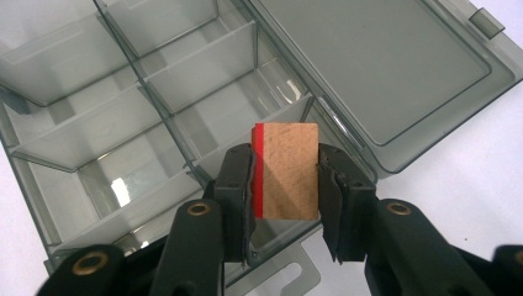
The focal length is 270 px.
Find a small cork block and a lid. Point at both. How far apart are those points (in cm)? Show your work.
Small cork block: at (284, 141), depth ≈ 8.2 cm
Lid: at (411, 62), depth ≈ 17.0 cm
Gap across the image ≈ 10.3 cm
Depth gap = 17.0 − 8.2 = 8.8 cm
Total distance = √(gap across the image² + depth gap²) = √(10.3² + 8.8²) = 13.5 cm
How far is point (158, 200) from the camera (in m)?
0.12
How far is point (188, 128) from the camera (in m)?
0.16
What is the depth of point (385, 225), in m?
0.06
